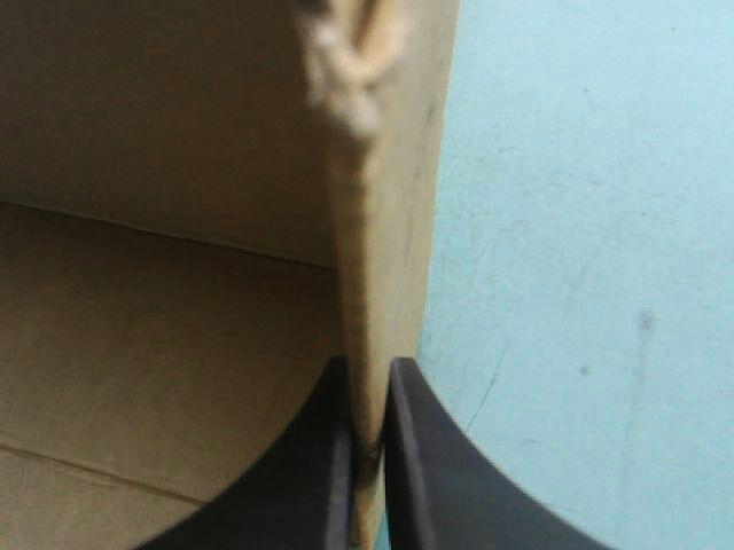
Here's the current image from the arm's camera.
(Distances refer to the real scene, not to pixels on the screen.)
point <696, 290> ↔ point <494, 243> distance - 8.9 centimetres
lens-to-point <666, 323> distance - 24.3 centimetres
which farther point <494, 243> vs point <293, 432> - Point <494, 243>
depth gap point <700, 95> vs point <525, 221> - 5.2 centimetres
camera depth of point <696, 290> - 25.3 centimetres
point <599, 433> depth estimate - 21.6 centimetres
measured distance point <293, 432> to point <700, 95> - 33.2 centimetres
